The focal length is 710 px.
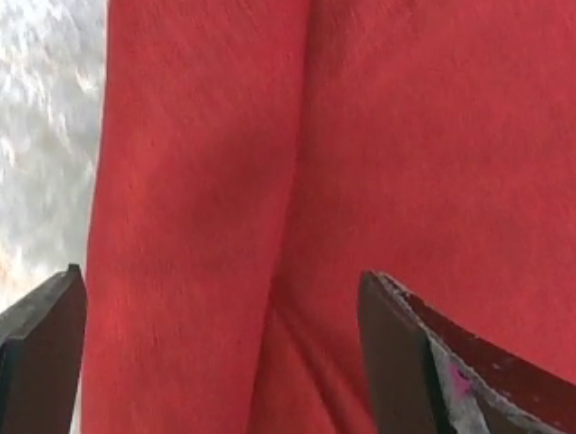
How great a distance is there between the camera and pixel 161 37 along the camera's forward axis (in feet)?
0.576

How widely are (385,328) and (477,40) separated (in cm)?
12.6

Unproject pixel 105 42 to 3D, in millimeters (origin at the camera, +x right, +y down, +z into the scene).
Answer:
(-53, -50, 198)

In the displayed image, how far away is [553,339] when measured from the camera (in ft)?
0.822

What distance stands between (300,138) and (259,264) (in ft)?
0.145

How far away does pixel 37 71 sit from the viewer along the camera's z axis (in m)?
0.196

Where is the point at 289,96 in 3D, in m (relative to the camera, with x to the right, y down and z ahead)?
(0.000, -0.033, 0.192)

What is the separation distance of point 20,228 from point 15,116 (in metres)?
0.033

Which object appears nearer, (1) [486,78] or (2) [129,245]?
(2) [129,245]

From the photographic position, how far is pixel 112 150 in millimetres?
183

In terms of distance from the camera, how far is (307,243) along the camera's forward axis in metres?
0.224

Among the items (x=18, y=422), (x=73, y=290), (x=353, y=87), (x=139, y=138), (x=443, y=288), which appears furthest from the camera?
(x=443, y=288)

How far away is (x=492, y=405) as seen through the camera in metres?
0.083

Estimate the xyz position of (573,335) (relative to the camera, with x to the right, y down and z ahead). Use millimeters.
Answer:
(98, 40, 252)

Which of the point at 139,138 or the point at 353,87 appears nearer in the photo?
the point at 139,138

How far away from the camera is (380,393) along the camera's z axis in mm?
133

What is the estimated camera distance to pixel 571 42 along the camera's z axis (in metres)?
0.228

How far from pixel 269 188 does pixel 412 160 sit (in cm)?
5.6

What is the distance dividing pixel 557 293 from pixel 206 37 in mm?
149

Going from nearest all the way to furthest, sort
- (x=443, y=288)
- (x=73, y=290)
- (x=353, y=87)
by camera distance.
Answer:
1. (x=73, y=290)
2. (x=353, y=87)
3. (x=443, y=288)

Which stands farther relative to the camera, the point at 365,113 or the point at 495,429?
the point at 365,113

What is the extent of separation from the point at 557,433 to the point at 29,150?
0.554ft

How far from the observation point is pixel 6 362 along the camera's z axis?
97 mm
